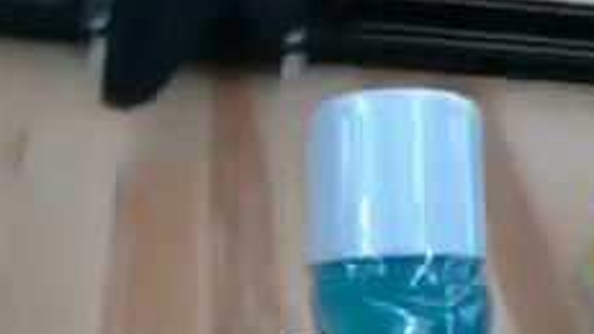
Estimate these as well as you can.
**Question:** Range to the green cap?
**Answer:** There isn't a green cap in this view.

